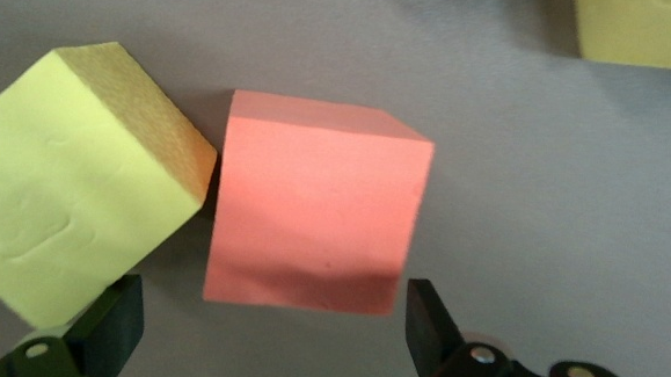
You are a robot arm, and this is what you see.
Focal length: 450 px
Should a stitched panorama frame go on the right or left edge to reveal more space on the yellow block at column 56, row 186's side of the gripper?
Left
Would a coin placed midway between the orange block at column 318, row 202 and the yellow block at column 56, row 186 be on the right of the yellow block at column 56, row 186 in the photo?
Yes
